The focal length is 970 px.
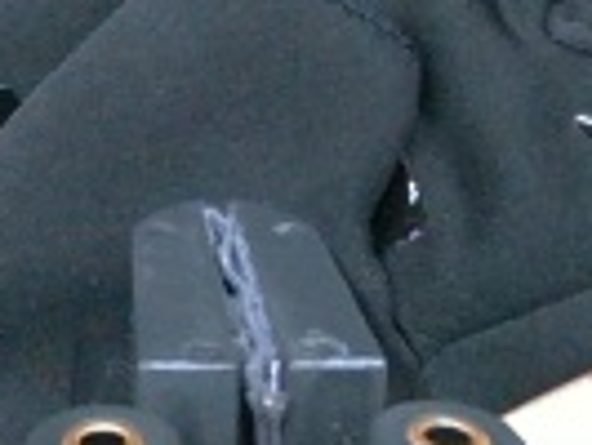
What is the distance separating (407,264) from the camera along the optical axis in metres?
0.136

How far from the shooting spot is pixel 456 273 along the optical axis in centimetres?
13.5

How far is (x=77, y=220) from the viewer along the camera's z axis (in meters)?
0.124

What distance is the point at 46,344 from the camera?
12.2 centimetres

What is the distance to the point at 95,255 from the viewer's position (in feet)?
0.410

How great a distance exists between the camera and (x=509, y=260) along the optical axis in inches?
5.34

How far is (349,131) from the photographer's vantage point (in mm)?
142
